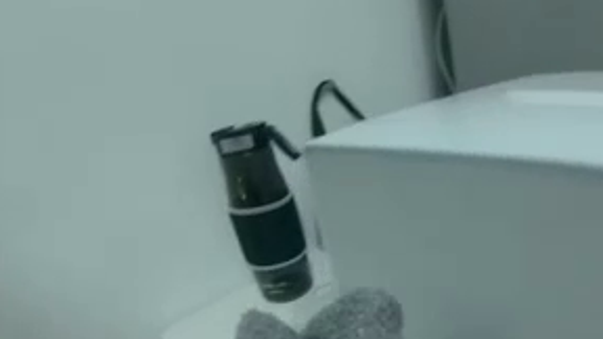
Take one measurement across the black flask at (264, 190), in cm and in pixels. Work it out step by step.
True span ≈ 24.2 cm
Opposite edges: (248, 123), (291, 300)
Span in pixels = √((291 - 248)² + (300 - 123)²) = 182 px
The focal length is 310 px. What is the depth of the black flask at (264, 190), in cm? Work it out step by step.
Distance = focal length · true span / span in pixels = 310 · 24.2 / 182 = 41.2 cm
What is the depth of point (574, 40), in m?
0.444
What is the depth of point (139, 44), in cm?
35.1
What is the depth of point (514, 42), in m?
0.516
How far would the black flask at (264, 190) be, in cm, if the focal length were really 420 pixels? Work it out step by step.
Distance = focal length · true span / span in pixels = 420 · 24.2 / 182 = 55.8 cm
